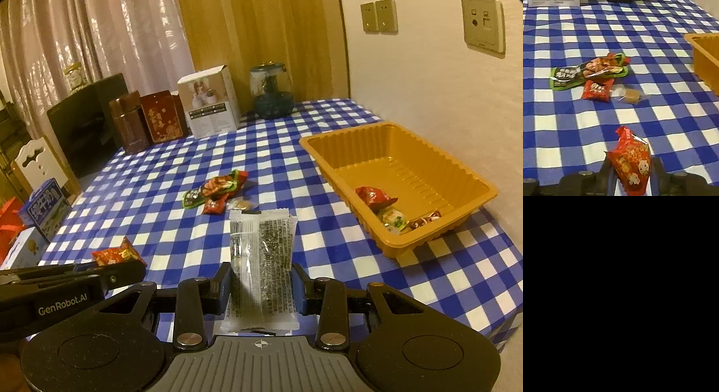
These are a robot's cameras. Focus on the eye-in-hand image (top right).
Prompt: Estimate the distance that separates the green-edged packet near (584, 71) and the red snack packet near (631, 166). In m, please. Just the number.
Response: 0.258

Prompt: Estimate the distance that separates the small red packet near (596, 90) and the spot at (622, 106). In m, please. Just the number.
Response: 0.042

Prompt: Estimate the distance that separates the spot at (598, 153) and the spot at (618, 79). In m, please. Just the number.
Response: 0.153

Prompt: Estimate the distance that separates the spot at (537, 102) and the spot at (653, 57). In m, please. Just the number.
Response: 0.238

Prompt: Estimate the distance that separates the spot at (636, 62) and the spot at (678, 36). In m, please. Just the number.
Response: 0.178

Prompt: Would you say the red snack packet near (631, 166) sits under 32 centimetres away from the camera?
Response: Yep

